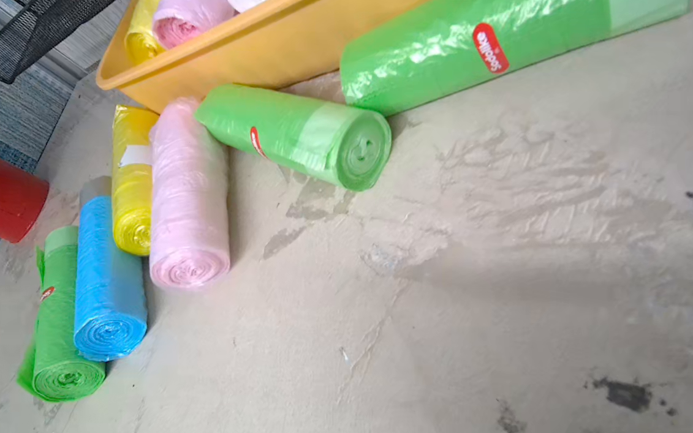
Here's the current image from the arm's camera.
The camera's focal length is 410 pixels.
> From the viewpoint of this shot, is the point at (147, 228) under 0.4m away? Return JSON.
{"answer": true}
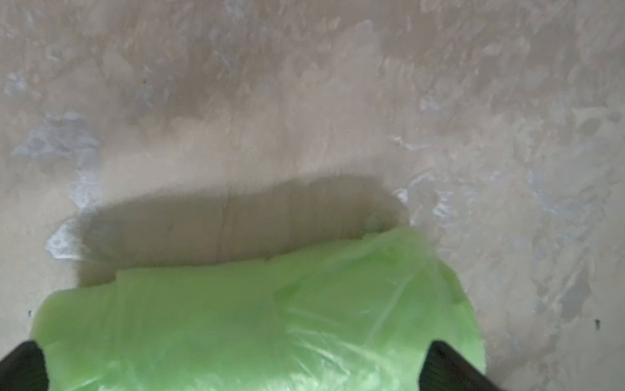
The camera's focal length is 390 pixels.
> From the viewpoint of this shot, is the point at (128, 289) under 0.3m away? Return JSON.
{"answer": true}
